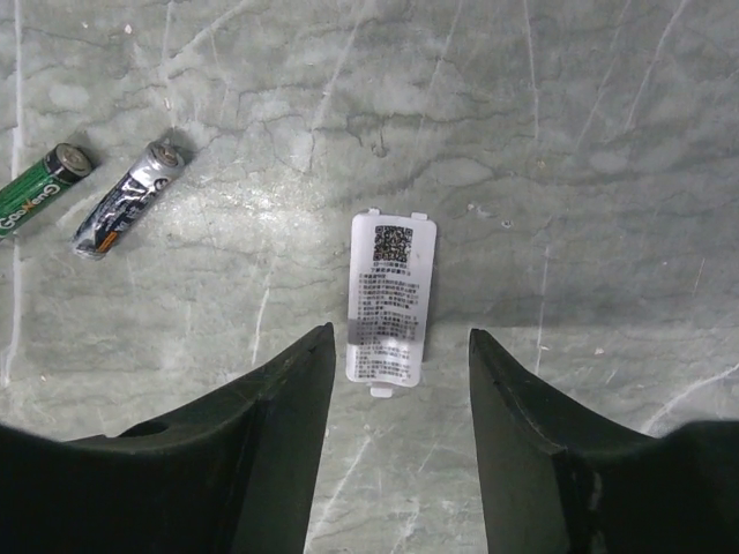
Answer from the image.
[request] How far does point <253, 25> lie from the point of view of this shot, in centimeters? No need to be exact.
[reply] approx. 12 cm
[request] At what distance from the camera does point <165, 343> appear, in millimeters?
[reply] approx. 175 mm
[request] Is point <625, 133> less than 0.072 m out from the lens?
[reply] no
